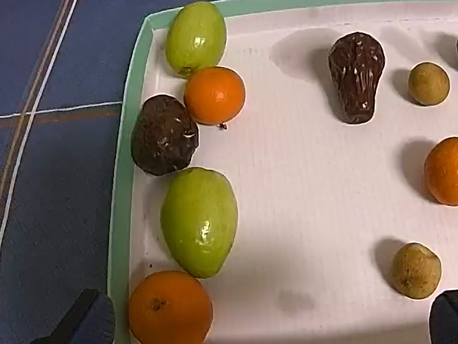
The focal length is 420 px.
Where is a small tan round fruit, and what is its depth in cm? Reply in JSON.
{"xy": [414, 275], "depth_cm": 18.1}
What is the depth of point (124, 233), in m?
0.202
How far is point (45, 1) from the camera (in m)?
0.343
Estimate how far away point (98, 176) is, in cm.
24.3
